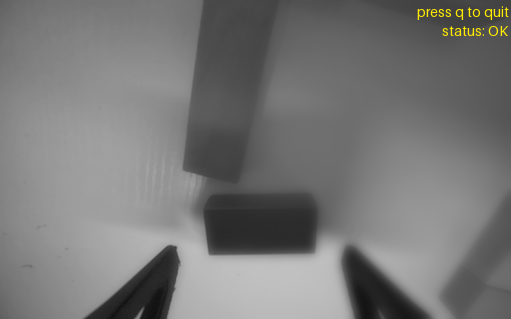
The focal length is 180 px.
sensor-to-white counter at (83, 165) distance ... 100 mm.
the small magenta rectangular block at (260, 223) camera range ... 96 mm.
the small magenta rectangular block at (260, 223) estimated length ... 60 mm.
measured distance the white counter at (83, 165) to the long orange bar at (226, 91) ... 91 mm.
